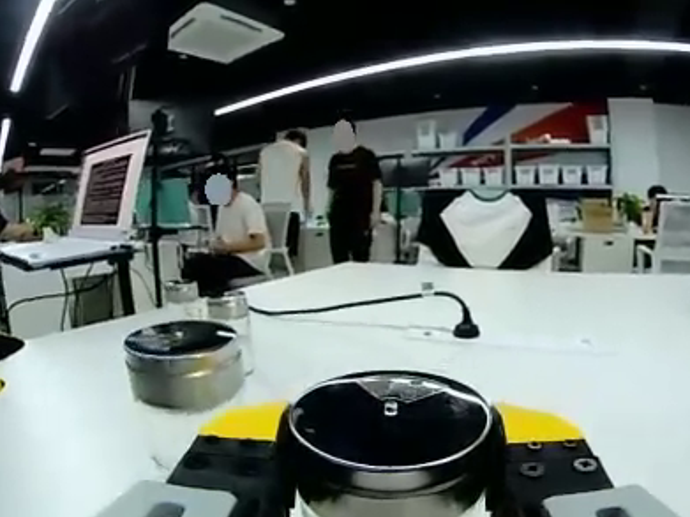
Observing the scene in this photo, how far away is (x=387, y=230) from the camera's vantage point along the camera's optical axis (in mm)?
4090

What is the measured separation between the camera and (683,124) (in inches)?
115.68

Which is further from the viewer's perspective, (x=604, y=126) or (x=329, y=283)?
(x=604, y=126)

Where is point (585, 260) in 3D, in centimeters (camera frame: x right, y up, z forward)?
(163.3, -2.9, 217.6)

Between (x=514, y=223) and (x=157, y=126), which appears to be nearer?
(x=514, y=223)

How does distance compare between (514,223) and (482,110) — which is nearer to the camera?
(514,223)

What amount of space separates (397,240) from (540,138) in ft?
7.666

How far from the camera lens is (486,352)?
1.370 feet

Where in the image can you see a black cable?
(466,329)

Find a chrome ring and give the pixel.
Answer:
(392, 496)

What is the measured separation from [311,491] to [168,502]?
3.9cm

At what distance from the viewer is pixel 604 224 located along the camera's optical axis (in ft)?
7.152

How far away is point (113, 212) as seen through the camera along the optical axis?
704 millimetres

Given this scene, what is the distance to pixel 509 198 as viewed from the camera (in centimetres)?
119.7

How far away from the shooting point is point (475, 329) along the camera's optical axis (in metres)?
0.462

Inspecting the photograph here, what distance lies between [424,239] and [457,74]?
4.050 meters

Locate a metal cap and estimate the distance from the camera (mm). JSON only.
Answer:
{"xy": [186, 364], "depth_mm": 128}

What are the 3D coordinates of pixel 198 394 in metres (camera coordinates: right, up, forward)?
(-0.057, -0.052, 0.129)

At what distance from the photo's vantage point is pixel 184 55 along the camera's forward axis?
3107 mm

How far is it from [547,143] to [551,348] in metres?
4.553
